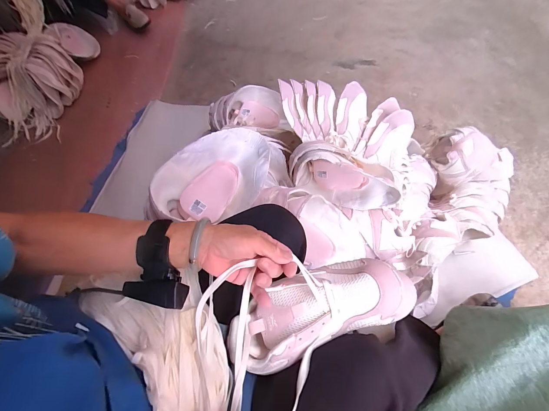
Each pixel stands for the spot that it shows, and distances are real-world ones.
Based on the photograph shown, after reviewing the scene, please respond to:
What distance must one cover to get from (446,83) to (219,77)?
3.573 feet

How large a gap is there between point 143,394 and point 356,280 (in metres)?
0.275

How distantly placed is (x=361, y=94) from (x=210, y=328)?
0.588 meters

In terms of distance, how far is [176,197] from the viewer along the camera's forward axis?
1.656 ft

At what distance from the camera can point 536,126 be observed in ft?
3.561

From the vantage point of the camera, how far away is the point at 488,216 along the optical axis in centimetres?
71.8

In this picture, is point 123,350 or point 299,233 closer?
point 123,350

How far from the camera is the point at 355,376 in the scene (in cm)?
33.4

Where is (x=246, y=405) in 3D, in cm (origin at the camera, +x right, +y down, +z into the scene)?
(-3.7, 25.9, 34.2)

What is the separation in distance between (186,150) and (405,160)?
505mm

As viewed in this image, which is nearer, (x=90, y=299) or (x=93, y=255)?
(x=93, y=255)

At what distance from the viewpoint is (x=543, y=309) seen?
1.448ft

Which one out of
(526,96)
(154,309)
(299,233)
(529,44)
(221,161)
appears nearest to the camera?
(154,309)

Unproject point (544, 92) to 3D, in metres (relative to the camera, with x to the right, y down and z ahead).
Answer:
(1.227, -0.517, 1.200)

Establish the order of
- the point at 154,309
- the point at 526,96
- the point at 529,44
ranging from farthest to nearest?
1. the point at 529,44
2. the point at 526,96
3. the point at 154,309

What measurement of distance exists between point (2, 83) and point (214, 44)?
920 mm

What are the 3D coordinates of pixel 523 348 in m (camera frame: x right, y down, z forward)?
(0.397, 0.229, 0.421)

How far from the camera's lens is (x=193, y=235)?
0.306m

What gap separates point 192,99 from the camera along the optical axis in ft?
3.816

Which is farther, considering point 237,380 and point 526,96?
point 526,96

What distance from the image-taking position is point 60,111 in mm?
1130

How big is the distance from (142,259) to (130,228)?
3.8 cm

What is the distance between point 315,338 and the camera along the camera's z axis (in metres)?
0.352
